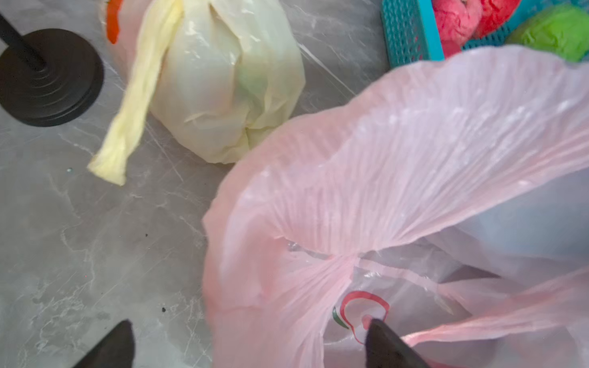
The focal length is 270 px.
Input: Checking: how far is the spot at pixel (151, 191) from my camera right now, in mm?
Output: 265 mm.
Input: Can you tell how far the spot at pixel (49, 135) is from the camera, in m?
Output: Estimated at 0.257 m.
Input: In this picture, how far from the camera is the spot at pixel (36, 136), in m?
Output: The spot at pixel (36, 136) sits about 0.254 m away.
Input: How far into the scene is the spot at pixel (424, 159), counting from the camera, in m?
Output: It's 0.103 m away.
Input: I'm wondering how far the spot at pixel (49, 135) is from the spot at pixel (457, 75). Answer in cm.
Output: Roughly 35.9 cm in a straight line.
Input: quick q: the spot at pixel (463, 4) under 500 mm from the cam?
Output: yes
